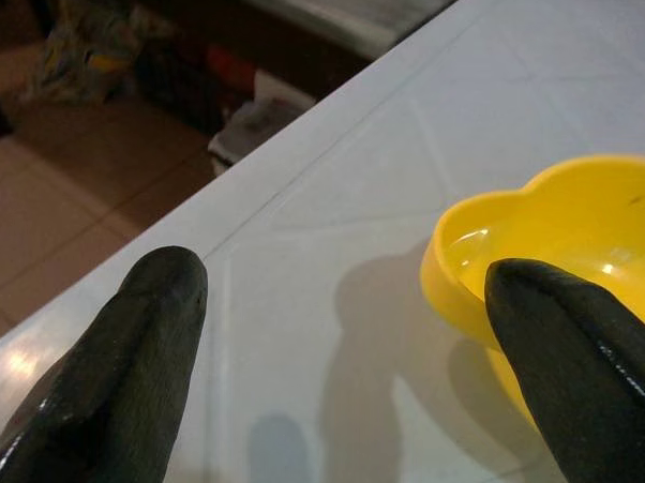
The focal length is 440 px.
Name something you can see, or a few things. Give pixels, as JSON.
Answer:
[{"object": "bowl", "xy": [556, 231]}]

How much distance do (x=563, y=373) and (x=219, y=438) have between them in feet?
0.338

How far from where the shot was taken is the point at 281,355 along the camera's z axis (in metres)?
0.152

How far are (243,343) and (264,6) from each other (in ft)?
0.991

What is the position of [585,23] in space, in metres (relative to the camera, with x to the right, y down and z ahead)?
(0.220, -0.183, 0.362)

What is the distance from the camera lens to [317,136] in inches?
8.68

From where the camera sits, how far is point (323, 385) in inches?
5.77

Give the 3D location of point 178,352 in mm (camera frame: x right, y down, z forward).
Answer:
(-26, 20, 79)

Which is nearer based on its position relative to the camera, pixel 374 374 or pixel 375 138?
pixel 374 374

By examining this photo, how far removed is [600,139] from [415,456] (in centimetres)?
22.0

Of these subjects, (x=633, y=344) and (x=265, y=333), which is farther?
(x=265, y=333)

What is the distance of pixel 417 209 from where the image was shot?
0.191 meters

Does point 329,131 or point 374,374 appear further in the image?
point 329,131

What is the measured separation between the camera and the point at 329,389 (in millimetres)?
146

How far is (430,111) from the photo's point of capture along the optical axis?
0.243 meters

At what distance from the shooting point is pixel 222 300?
0.539 feet

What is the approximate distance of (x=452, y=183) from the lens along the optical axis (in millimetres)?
205
